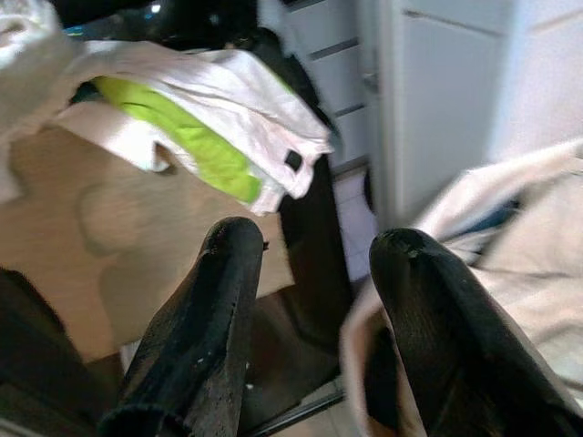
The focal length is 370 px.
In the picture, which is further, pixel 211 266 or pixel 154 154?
pixel 154 154

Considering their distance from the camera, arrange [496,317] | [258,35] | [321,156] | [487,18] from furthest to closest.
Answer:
[321,156], [258,35], [487,18], [496,317]

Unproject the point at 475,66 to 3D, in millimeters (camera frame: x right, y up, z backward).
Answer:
(145, 114, -279)

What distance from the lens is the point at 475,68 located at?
280mm

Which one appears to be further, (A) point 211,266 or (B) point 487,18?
(B) point 487,18

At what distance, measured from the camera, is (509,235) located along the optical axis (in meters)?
0.273

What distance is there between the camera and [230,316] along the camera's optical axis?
0.203 ft

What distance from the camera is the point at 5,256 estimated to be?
40.3cm

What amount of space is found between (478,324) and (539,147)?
32.1 centimetres

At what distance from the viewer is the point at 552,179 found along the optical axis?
0.303 metres

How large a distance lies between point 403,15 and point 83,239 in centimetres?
41.2

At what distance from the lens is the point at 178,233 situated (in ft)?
1.485

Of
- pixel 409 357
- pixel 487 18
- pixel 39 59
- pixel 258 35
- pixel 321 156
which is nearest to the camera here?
pixel 409 357

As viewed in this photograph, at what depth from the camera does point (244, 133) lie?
391mm

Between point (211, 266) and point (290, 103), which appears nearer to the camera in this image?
point (211, 266)

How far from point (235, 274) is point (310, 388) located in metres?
0.882

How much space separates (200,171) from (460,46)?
27.1 centimetres

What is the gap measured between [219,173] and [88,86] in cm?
15.3

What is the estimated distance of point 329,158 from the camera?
507mm

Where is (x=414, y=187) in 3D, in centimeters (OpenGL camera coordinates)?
(15.1, 3.2, -43.8)

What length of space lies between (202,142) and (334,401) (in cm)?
73.3

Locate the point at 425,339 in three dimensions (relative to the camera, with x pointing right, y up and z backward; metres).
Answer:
(0.028, -0.025, -0.073)

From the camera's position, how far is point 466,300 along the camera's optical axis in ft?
0.213
